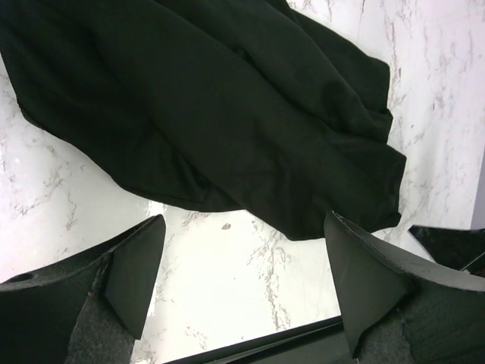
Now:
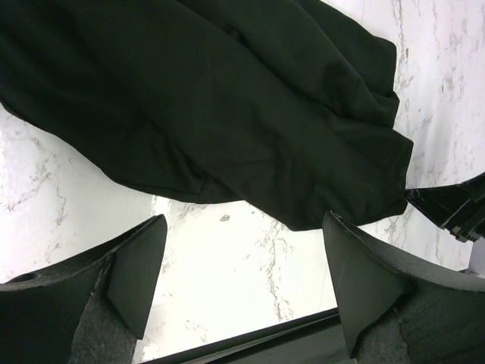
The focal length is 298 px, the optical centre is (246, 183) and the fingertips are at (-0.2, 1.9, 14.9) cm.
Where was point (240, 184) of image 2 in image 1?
[241, 194]
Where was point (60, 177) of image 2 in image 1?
[71, 183]
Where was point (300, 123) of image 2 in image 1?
[299, 137]
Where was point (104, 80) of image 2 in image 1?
[118, 92]
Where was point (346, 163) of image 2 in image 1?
[343, 175]
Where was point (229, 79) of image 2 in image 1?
[233, 93]
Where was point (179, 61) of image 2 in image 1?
[187, 75]
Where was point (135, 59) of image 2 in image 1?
[147, 73]
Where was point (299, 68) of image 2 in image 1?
[299, 85]
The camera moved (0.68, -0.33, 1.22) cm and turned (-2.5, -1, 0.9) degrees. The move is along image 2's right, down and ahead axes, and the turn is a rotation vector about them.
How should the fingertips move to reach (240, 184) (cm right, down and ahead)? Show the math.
Match in image 1: (241, 194)
Lens distortion: small
With the camera's turn undone = (241, 194) rotated by (2.5, 1, -0.9) degrees = (246, 181)
Parallax in x = 246 - 240 = 6 px, too small to triangulate
Depth by eye ~ 30.3 cm
Right of the camera = (x - centre x) * depth / focal length = (240 - 246) * 30.3 / 298 = -0.6 cm
Down from the camera = (y - centre y) * depth / focal length = (184 - 183) * 30.3 / 298 = 0.1 cm
Offset = (right, down, depth) - fingertips = (-0.6, 0.1, 30.3) - (-0.2, 1.9, 14.9) = (-0.4, -1.8, 15.4) cm
Between the fingers? no
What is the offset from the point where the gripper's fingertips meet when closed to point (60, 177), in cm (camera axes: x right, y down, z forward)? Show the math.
Match in image 1: (71, 183)
Lens distortion: small
With the camera's turn undone = (71, 183) rotated by (2.5, 1, -0.9) degrees = (78, 173)
Parallax in x = 78 - 60 = 18 px
Pixels from centre = 78 - 246 = -168 px
Depth = (focal length * move right - pixels from centre * move ahead) / parallax = (298 * 0.68 - (-168) * 1.22) / 18 = (202.64 - (-204.96)) / 18 = 407.6 / 18 = 22.6 cm
Right of the camera ~ -14.3 cm
Down from the camera ~ -0.5 cm
Offset = (right, down, depth) - fingertips = (-14.3, -0.5, 22.6) - (-0.2, 1.9, 14.9) = (-14.1, -2.4, 7.7) cm
Between the fingers? no
